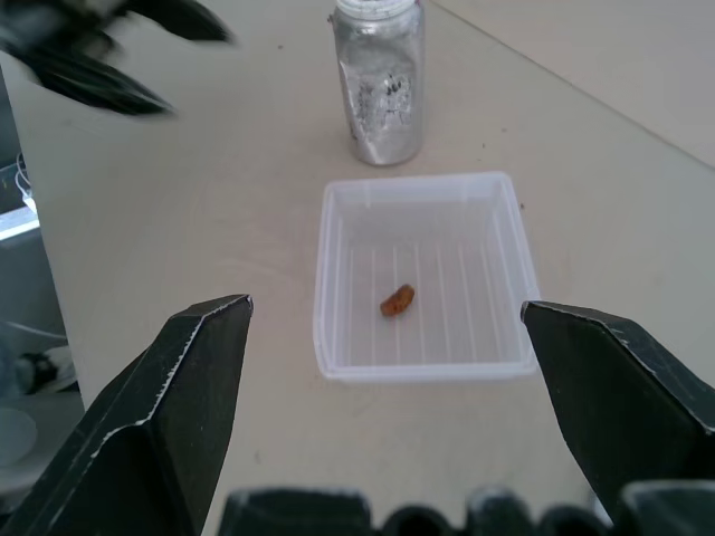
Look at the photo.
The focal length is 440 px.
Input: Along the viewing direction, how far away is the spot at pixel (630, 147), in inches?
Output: 11.8
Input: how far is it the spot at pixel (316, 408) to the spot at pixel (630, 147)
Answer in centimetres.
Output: 26.8
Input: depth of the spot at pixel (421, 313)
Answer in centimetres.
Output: 25.4
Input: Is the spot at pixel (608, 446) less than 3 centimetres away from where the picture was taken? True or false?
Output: false
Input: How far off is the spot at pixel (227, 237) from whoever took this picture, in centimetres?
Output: 30.1
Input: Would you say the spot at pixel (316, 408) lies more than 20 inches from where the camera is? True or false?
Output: false
